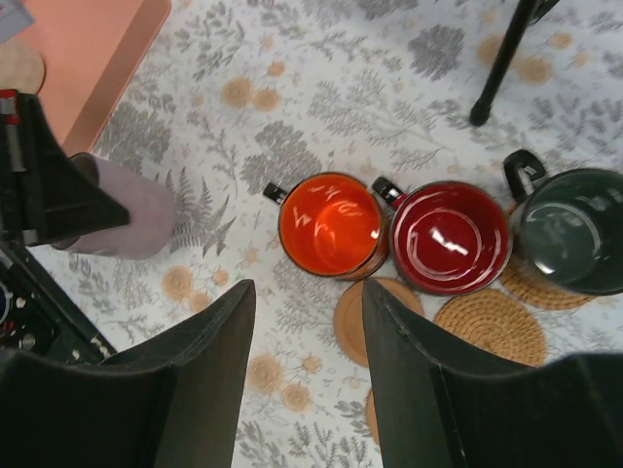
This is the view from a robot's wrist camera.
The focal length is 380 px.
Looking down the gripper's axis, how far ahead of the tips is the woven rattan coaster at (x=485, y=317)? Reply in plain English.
About 9.1cm along the axis.

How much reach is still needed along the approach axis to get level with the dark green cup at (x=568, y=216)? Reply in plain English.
The dark green cup at (x=568, y=216): 15.1cm.

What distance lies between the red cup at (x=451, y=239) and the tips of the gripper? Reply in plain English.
Around 24.8cm to the red cup at (x=451, y=239).

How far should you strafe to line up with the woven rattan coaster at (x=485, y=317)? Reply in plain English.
About 16.2cm to the right, I think.

